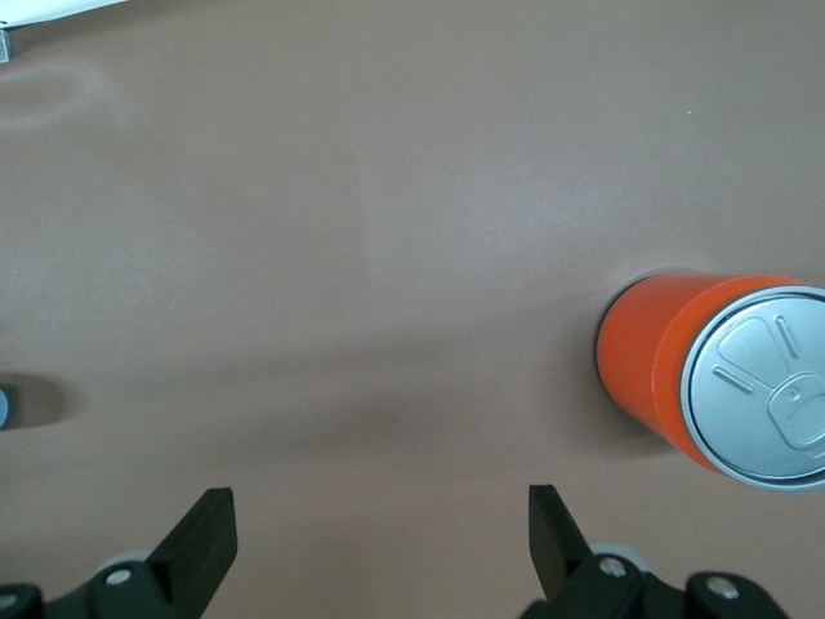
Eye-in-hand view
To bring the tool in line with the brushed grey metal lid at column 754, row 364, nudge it right.
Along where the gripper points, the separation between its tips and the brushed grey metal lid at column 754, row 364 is 228 mm.
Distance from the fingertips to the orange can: 340 mm.
